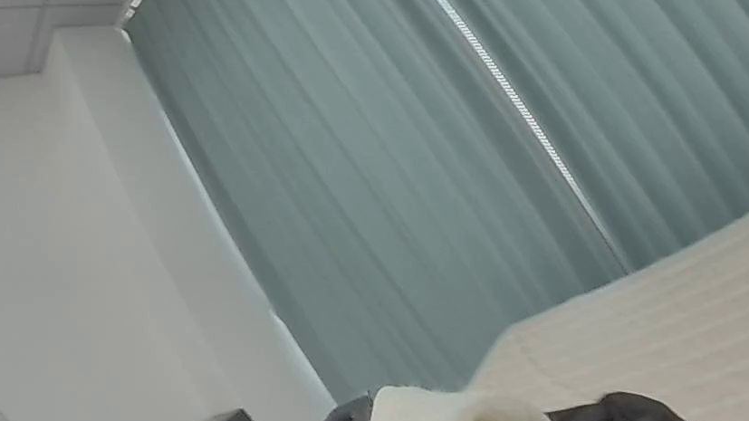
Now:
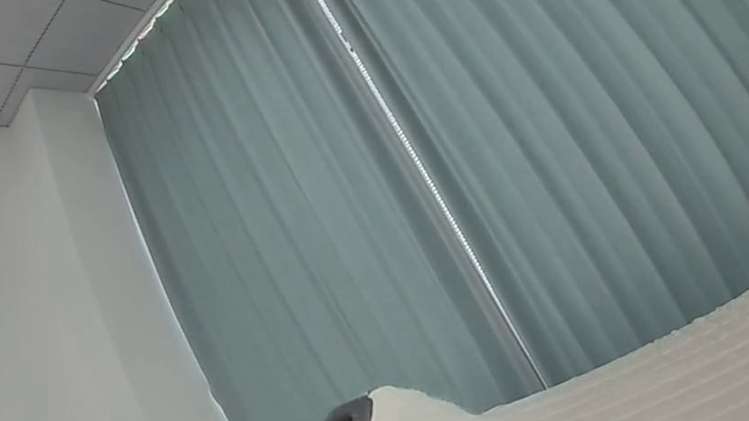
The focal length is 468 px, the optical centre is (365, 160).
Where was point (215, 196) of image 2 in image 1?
[255, 106]
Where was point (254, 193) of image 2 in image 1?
[295, 95]
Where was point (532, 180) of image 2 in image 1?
[599, 40]
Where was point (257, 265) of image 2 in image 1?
[307, 172]
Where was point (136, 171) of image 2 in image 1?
[174, 95]
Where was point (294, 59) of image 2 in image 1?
out of view
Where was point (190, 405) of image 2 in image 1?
[254, 326]
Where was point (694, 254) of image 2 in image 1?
out of view
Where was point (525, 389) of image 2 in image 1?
[606, 276]
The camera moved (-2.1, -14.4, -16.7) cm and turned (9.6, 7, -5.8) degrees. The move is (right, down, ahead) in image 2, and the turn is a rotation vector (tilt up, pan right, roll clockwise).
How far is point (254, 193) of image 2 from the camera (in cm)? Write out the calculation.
In image 1: (295, 95)
Lens distortion: small
Corrected for the turn = (295, 95) rotated by (-9.6, -7, 5.8) degrees = (239, 163)
Disparity in y = 163 - 193 = -30 px
Pixels from centre = 163 - 160 = 3 px
Depth = (focal length * move down - pixels from centre * move ahead) / disparity = (468 * (-14.4) - 3 * (-16.7)) / (-30) = (-6739.2 - (-50.1)) / (-30) = -6689.1 / (-30) = 223.0 cm
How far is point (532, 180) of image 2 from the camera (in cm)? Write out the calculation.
In image 1: (599, 40)
Lens distortion: too large to triangulate
Depth: about 163.9 cm
